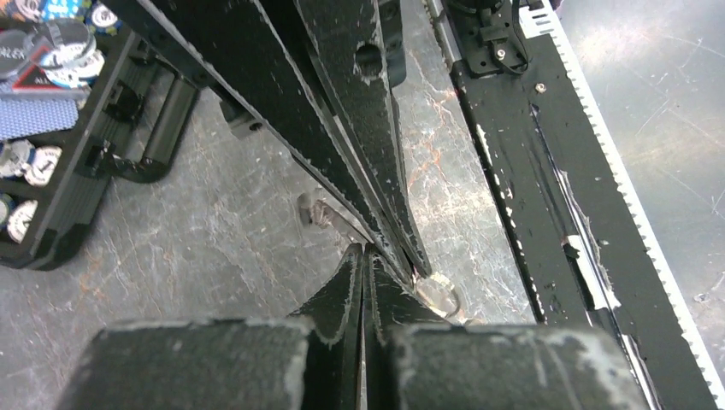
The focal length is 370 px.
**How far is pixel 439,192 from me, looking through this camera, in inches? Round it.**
Estimated at 14 in.

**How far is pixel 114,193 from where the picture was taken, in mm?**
The camera is 372 mm from pixel 114,193.

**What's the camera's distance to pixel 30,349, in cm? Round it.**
Around 34 cm.

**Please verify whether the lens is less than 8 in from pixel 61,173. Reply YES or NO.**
NO

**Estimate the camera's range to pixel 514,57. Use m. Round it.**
It's roughly 0.39 m from the lens.

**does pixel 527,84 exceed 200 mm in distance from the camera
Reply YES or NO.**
YES

